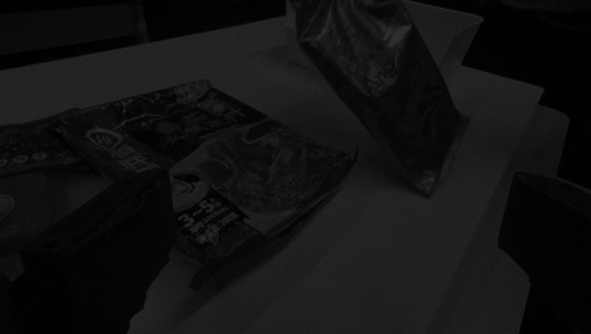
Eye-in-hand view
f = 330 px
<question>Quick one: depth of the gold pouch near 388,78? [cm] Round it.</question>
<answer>24</answer>
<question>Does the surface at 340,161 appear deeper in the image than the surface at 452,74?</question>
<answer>Nope</answer>
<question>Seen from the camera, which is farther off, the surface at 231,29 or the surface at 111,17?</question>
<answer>surface at 111,17</answer>
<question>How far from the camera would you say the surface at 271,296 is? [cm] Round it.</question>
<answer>19</answer>
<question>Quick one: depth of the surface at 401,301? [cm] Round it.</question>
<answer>19</answer>
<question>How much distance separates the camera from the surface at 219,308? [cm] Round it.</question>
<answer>18</answer>
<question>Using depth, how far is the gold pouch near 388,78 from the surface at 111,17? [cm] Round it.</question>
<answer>185</answer>
